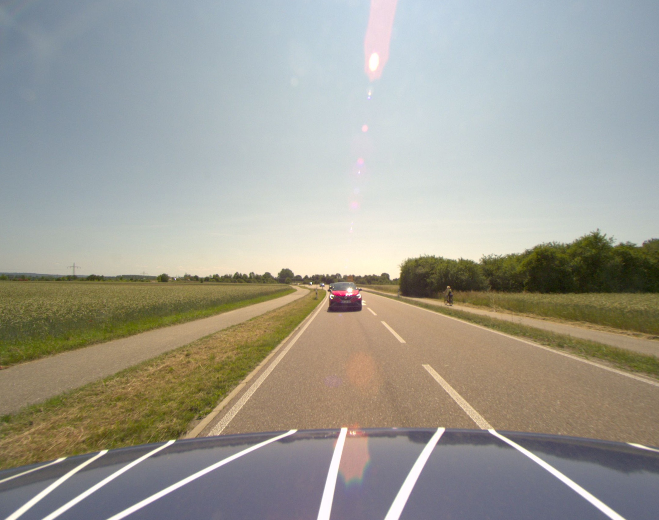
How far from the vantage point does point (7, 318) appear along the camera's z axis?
10.2 metres

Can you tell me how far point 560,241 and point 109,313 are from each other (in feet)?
173

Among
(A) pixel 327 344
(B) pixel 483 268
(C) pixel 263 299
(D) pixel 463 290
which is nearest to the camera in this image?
(A) pixel 327 344

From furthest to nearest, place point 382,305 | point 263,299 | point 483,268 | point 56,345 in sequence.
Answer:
point 483,268 → point 263,299 → point 382,305 → point 56,345

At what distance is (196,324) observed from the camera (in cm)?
1362

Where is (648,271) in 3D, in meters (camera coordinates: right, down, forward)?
(35.07, 1.25, 29.57)

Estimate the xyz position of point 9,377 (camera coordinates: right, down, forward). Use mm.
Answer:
(-6687, 2486, 6211)

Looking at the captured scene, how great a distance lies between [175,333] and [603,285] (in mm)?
41115

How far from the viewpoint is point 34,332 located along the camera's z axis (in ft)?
29.6

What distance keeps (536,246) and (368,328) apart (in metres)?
44.9

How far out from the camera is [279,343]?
7.97m

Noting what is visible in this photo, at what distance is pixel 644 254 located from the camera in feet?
106

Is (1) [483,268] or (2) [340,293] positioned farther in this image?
(1) [483,268]

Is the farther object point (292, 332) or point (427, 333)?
point (292, 332)

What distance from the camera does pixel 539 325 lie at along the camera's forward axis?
12.8 m

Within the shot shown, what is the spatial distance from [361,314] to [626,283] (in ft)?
117

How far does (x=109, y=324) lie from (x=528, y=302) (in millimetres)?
21853

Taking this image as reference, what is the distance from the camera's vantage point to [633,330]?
421 inches

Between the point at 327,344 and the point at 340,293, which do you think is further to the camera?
the point at 340,293

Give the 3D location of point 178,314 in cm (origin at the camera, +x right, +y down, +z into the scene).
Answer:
(-788, 290, 1537)

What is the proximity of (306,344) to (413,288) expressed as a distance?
3340cm

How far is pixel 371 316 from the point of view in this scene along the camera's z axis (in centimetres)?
1345

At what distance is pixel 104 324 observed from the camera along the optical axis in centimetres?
1090
